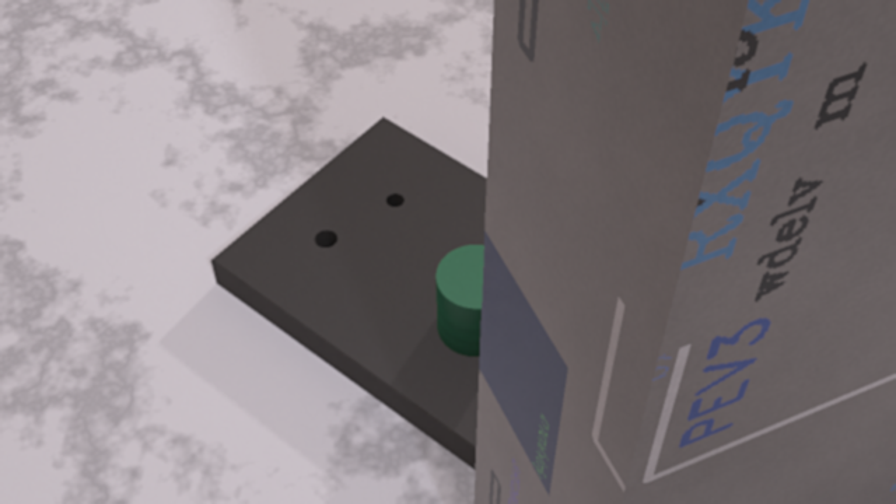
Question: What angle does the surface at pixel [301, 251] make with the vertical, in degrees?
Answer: 90 deg

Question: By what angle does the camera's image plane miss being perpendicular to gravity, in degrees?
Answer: 39 deg

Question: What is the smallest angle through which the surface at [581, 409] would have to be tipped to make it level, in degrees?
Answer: 90 deg

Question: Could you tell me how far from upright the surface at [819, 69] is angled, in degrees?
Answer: 0 deg

